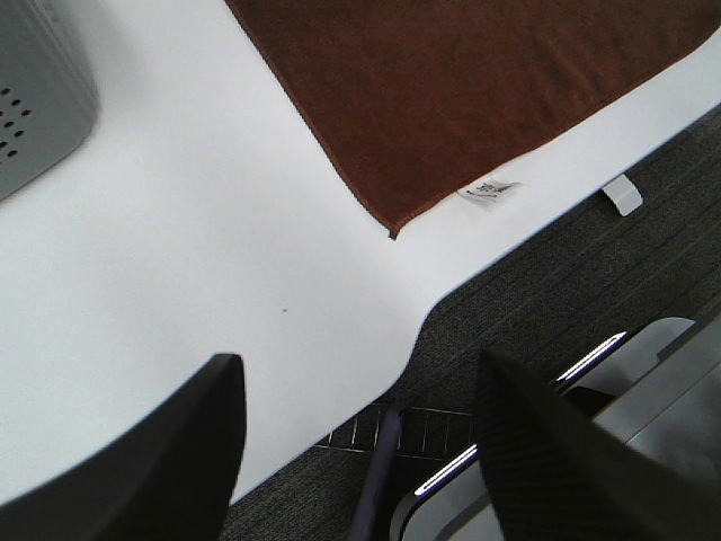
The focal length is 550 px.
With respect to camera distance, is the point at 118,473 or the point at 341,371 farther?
the point at 341,371

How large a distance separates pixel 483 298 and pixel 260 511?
593 mm

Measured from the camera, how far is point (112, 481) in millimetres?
71

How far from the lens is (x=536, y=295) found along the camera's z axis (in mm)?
1167

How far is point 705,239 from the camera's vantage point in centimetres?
122.4

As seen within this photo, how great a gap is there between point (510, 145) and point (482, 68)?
0.061 metres

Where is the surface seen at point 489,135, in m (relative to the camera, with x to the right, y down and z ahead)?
(0.086, -0.072, 0.367)

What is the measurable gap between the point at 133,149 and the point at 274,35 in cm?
12.3

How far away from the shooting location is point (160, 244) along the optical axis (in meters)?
0.338

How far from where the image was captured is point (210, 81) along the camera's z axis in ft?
1.228

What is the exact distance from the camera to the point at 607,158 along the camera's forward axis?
1.202ft

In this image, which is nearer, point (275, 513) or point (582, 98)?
point (582, 98)

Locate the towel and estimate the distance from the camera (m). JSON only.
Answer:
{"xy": [473, 91], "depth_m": 0.377}

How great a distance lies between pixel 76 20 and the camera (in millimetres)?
385

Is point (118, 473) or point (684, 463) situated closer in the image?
point (118, 473)

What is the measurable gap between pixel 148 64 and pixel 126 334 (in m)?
0.181

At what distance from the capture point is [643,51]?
390 mm

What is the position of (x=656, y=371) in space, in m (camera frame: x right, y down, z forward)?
(0.272, 0.115, 0.512)
